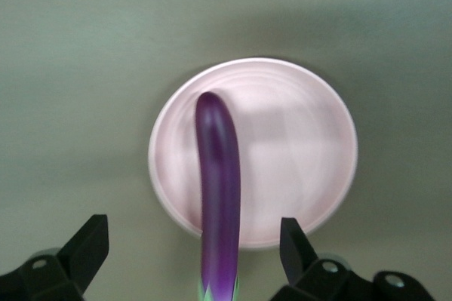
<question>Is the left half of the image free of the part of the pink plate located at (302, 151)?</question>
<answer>yes</answer>
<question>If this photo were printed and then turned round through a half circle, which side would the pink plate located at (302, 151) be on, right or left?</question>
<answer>left</answer>
